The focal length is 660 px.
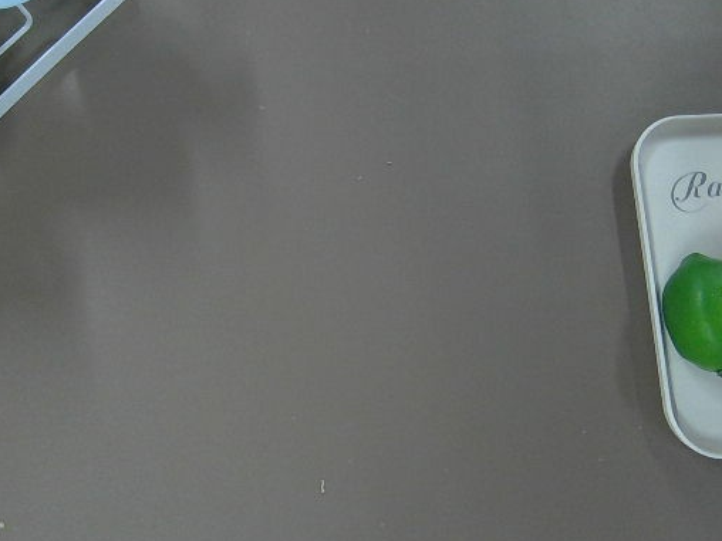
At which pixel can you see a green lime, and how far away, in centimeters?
[711, 311], 38.1 centimeters

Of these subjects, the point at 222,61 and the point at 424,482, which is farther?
the point at 222,61

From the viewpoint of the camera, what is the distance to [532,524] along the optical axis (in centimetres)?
39.8

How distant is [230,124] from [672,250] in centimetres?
29.8

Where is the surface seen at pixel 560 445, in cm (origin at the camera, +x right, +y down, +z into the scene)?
(12.4, 10.9, 40.7)

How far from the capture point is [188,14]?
17.24 inches

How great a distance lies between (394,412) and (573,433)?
11.3cm

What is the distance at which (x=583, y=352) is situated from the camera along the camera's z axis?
418 millimetres

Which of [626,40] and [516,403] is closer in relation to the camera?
[516,403]

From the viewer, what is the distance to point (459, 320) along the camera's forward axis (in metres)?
0.42

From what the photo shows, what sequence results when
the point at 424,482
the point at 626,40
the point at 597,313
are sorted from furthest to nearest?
the point at 626,40 → the point at 597,313 → the point at 424,482

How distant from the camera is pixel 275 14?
442mm

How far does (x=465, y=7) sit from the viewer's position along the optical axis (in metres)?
0.45

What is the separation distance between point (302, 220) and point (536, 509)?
0.754 ft

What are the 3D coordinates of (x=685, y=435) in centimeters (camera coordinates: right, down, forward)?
(20.4, 10.3, 41.2)

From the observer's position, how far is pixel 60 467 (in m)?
0.38

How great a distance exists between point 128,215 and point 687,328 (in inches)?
13.58

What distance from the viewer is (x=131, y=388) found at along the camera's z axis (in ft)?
1.30
